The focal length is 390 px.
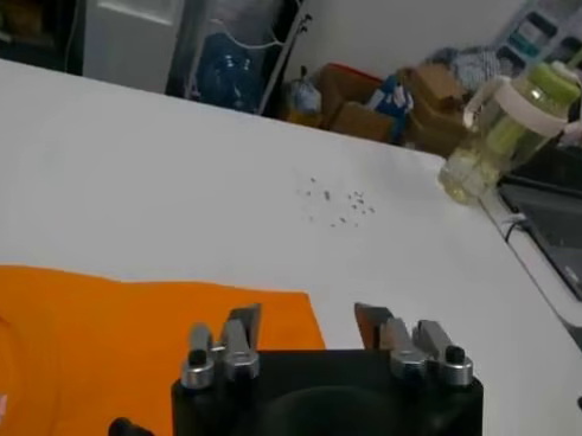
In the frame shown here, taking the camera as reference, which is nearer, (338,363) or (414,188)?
(338,363)

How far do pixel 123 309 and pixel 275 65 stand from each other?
155.1 centimetres

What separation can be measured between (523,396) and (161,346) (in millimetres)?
400

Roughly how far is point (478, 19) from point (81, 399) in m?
2.504

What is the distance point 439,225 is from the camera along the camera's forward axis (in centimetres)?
59.5

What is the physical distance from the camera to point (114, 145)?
42.8cm

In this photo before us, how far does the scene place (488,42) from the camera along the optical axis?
7.308ft

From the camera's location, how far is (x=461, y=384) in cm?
15.9

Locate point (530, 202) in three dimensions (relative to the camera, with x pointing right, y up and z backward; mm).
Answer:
(468, 31, -751)

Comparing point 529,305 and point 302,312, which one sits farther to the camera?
point 529,305

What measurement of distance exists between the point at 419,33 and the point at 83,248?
87.04 inches

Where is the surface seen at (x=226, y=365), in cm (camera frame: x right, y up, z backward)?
(-2.7, -6.2, -16.3)

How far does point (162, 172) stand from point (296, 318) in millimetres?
215

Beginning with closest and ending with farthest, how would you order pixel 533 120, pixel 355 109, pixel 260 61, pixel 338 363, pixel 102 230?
pixel 338 363 < pixel 102 230 < pixel 533 120 < pixel 260 61 < pixel 355 109

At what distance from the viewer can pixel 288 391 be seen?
154 mm

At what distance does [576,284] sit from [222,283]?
1.926 ft

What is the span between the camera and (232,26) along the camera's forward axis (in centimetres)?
180.9

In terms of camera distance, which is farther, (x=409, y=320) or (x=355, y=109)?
(x=355, y=109)

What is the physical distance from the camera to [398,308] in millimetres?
442

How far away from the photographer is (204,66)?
163.2cm

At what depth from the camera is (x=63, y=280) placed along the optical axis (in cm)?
30.7

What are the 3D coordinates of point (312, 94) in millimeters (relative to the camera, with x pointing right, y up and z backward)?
(105, 604, -1907)

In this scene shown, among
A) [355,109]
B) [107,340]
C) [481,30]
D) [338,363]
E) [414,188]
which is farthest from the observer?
[481,30]
